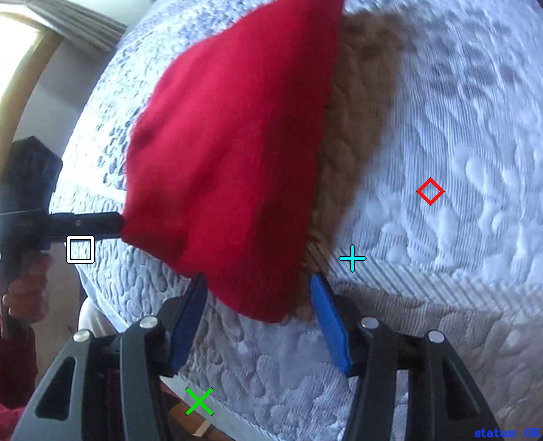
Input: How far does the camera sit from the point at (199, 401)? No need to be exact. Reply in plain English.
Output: From the look of it, the point at (199, 401) is 18 centimetres from the camera.
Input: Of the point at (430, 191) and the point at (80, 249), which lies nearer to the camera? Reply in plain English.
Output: Weighing the point at (430, 191) against the point at (80, 249) for camera distance, the nearer is the point at (430, 191).
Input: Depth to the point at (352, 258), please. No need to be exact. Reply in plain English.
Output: The distance between the camera and the point at (352, 258) comes out to 14 centimetres.
